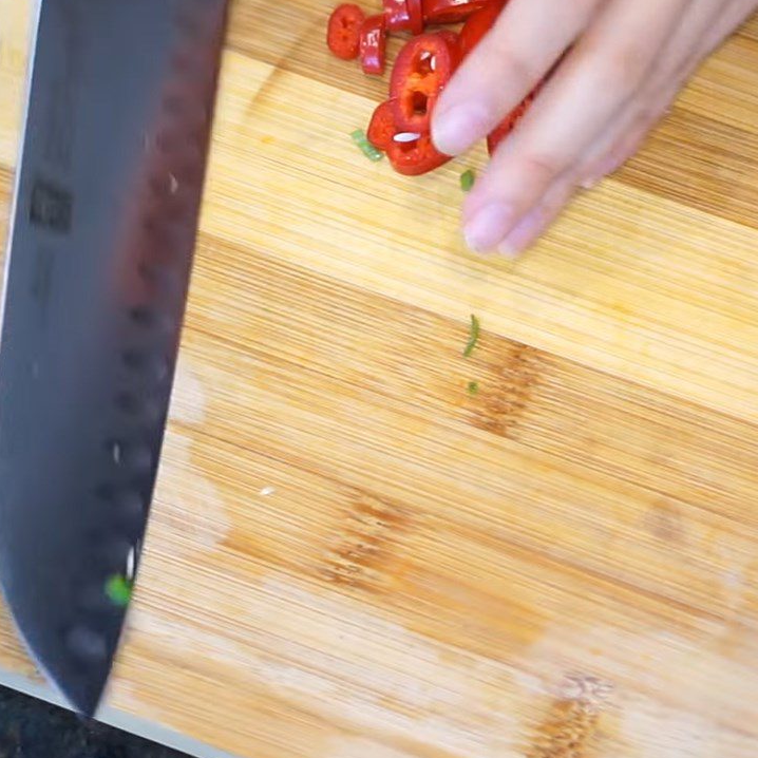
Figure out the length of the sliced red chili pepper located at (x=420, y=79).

around 0.025 meters

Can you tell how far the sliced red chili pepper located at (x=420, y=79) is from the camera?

0.389 meters, roughly.

